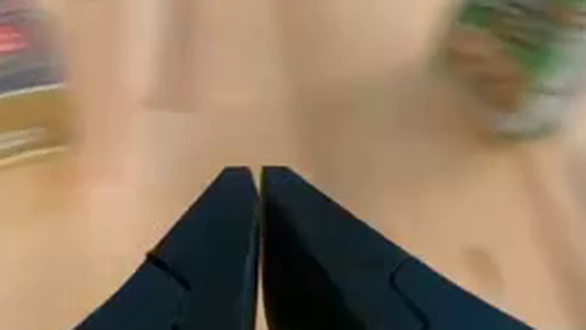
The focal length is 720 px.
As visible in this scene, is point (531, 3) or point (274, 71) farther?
point (274, 71)

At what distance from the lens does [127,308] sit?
0.066 m

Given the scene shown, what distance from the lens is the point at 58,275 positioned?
11.99 inches

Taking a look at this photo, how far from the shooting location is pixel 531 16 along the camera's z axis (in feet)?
1.191

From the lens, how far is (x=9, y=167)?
331mm

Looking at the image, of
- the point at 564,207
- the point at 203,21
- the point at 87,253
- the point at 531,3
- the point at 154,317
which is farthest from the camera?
the point at 203,21

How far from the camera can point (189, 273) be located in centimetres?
7.3

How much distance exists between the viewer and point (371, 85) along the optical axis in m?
0.415

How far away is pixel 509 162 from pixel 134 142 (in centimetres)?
19.7

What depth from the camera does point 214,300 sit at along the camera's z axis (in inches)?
2.68

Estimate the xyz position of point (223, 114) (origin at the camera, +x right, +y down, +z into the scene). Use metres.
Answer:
(-0.038, -0.027, 0.380)

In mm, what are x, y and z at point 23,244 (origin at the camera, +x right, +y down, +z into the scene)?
(-118, 35, 309)

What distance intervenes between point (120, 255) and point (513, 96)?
21.6 centimetres

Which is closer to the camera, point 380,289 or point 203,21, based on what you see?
point 380,289

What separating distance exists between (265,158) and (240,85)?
0.167ft

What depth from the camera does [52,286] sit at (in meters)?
0.301

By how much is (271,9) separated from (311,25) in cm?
2.7

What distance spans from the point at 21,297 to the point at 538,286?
0.230 metres

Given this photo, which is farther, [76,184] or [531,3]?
[531,3]

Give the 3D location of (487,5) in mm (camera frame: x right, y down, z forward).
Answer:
(101, -85, 389)

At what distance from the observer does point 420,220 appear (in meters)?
0.363

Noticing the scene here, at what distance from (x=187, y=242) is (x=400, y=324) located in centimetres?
2.6

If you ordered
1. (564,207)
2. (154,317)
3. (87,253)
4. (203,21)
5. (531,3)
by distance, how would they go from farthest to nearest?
(203,21), (564,207), (531,3), (87,253), (154,317)
